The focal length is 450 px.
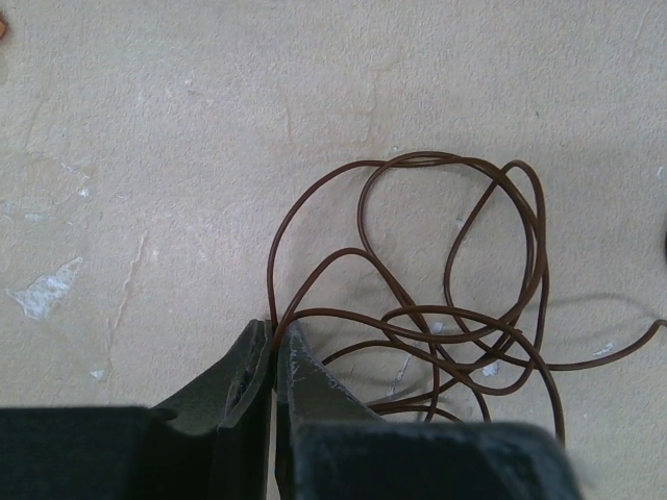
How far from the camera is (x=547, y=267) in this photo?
149 mm

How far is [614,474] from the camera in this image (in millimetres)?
152

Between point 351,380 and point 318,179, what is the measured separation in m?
0.068

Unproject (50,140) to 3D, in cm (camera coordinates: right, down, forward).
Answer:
(-9.9, -3.9, 14.9)

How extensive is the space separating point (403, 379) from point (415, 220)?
0.053 meters

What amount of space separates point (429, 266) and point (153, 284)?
94 mm

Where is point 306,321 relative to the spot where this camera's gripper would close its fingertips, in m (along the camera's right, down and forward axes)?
(0.010, -0.002, 0.004)

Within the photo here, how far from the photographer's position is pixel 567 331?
0.150 meters

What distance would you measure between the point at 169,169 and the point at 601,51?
145 mm

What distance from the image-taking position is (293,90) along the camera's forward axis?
14.8 cm

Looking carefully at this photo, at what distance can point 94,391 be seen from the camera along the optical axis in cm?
15.3

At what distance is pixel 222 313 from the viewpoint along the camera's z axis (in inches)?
5.95

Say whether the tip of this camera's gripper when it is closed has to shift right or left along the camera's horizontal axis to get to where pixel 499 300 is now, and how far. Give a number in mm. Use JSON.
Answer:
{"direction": "right", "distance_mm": 73}

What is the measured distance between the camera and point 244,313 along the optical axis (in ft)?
0.496

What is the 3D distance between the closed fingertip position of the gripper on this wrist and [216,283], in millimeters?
26

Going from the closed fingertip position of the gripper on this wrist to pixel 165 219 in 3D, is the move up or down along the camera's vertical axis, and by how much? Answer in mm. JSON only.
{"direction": "up", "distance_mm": 37}

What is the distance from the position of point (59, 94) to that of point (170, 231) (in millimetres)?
62

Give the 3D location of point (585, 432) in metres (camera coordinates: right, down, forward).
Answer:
(0.082, 0.060, 0.151)

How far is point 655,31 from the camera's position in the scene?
0.146 m

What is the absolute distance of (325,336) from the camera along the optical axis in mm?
151

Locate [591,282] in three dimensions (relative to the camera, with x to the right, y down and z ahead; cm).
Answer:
(8.3, 1.1, 14.9)

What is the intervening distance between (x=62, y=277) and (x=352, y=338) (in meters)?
0.104
